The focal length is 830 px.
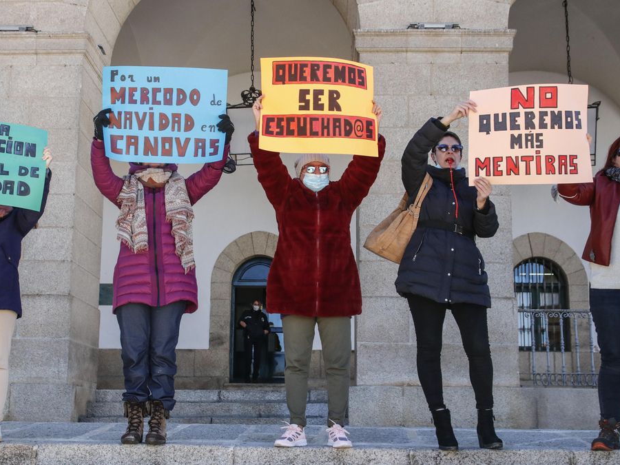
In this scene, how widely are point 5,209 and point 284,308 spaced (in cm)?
187

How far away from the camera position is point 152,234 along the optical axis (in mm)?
4869

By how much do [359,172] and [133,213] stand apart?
1.37 meters

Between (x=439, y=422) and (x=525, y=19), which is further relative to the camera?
(x=525, y=19)

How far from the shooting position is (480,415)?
15.0 ft

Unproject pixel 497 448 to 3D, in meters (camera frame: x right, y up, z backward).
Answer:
(1.02, -1.17, -4.51)

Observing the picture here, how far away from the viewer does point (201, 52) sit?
1335 cm

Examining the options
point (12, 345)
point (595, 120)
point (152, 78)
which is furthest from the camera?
point (595, 120)

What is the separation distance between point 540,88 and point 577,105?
9.5 inches

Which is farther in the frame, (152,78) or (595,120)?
(595,120)

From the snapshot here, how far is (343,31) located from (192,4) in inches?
92.1

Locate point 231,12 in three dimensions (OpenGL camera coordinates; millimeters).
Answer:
(-1205, 3385, -12730)

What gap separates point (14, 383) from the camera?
7.57m

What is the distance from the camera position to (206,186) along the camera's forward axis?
201 inches

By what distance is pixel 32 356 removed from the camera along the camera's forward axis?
7.66m

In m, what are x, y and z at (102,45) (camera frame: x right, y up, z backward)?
(-2.20, 1.98, -8.77)

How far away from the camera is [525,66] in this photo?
13.7 meters

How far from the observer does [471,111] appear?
4.97 m

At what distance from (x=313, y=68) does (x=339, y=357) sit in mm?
1780

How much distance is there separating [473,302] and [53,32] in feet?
18.3

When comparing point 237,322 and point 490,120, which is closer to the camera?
point 490,120

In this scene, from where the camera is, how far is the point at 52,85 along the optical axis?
26.8ft

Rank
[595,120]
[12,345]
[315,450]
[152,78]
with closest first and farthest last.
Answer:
[315,450] < [152,78] < [12,345] < [595,120]
